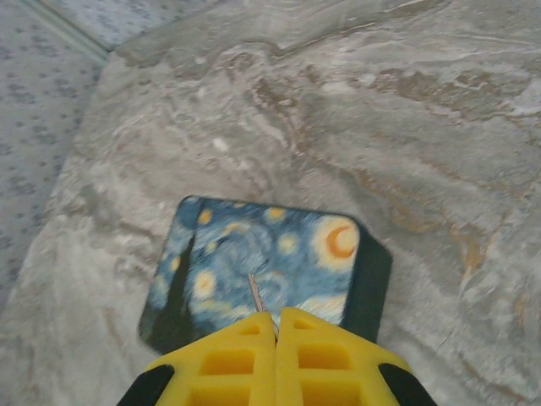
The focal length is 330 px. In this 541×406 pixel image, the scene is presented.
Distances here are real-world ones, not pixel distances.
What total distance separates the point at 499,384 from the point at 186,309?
21.0 centimetres

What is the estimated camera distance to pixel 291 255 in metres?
0.21

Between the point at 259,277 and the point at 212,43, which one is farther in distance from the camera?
the point at 212,43

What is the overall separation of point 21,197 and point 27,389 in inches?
15.10

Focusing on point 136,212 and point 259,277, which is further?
point 136,212

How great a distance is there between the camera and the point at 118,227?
476 millimetres

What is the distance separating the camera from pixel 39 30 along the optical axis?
0.68m

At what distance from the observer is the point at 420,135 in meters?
0.27

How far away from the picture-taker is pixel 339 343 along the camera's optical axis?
0.235ft

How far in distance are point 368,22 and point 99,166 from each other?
48.2 cm

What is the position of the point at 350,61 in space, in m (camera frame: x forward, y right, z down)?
(0.341, 0.082, -0.147)

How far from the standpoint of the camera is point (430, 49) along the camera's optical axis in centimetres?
29.4

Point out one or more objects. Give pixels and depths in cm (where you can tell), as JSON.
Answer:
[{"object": "key", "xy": [256, 296]}, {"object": "box lid", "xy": [270, 254], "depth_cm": 22.5}]

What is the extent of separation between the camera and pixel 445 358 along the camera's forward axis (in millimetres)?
214

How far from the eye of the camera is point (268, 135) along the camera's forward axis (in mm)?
370

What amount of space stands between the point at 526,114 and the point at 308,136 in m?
0.18

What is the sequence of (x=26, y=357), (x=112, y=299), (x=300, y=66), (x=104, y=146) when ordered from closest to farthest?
(x=300, y=66)
(x=112, y=299)
(x=26, y=357)
(x=104, y=146)

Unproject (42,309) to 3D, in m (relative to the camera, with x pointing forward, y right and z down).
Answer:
(0.518, -0.363, 0.169)
